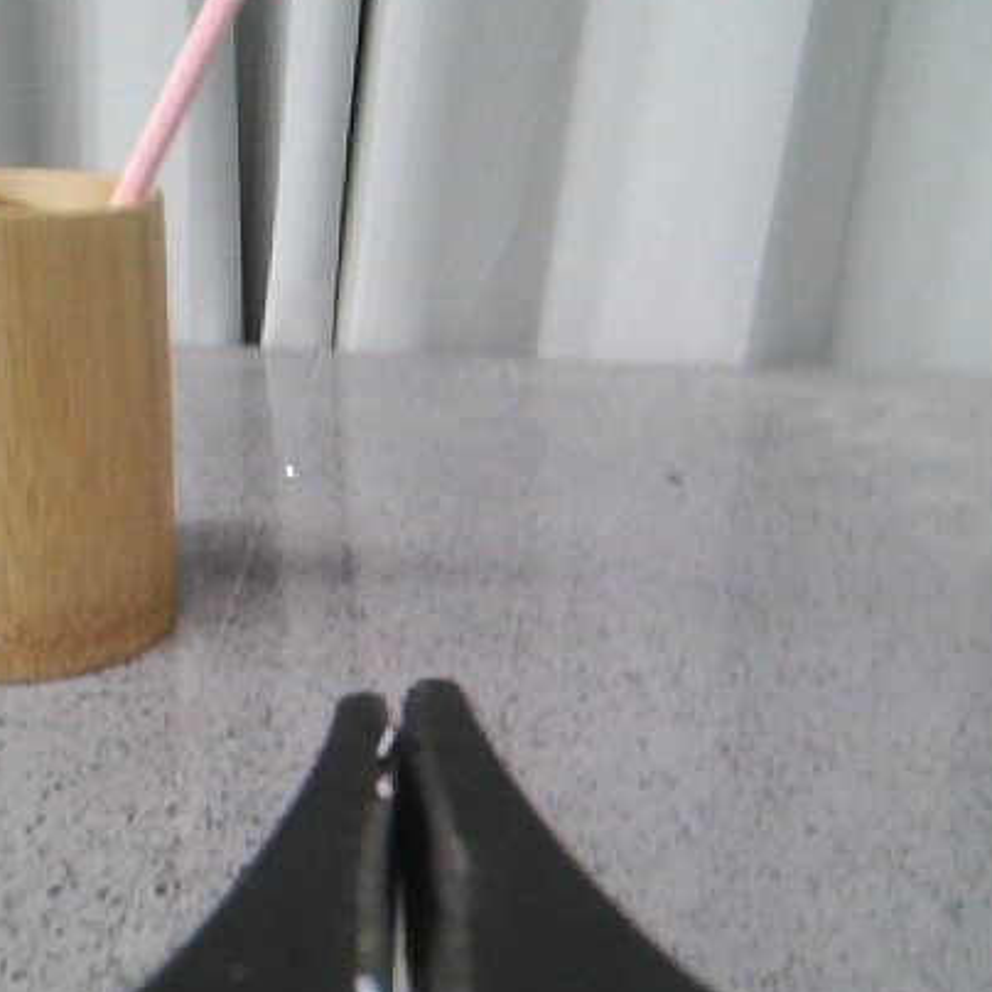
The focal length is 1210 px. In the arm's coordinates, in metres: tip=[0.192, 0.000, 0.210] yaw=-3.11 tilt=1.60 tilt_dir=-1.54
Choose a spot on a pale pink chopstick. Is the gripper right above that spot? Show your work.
Pale pink chopstick: at (200, 47)
Going straight down, the gripper lands: below the picture
Gap right in the picture ≈ -0.051 m
Gap up in the picture ≈ 0.223 m
Picture right, in the arm's axes = (cos(yaw), sin(yaw)) = (cos(-3.11), sin(-3.11)) = (-1.000, -0.032)
Picture up, in the arm's axes = (-sin(yaw), cos(yaw)) = (0.032, -1.000)
Move = gap right × picture right + gap up × picture up = -0.051 × (-1.000, -0.032) + 0.223 × (0.032, -1.000) = (0.058, -0.221) m
New position = tip + move = (0.192, 0.000) + (0.058, -0.221) = (0.250, -0.221) m
Length of the move = √(0.058² + (-0.221)²) = 0.228 m
Lined up (within 0.02 m)? 0.228 ≥ 0.02, so no
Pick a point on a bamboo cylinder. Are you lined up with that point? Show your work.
Bamboo cylinder: at (25, 418)
Going straight down, the gripper lands: below the picture
Gap right in the picture ≈ -0.099 m
Gap up in the picture ≈ 0.195 m
Picture right, in the arm's axes = (cos(yaw), sin(yaw)) = (cos(-3.11), sin(-3.11)) = (-1.000, -0.032)
Picture up, in the arm's axes = (-sin(yaw), cos(yaw)) = (0.032, -1.000)
Move = gap right × picture right + gap up × picture up = -0.099 × (-1.000, -0.032) + 0.195 × (0.032, -1.000) = (0.105, -0.192) m
New position = tip + move = (0.192, 0.000) + (0.105, -0.192) = (0.297, -0.192) m
Length of the move = √(0.105² + (-0.192)²) = 0.219 m
Lined up (within 0.02 m)? 0.219 ≥ 0.02, so no
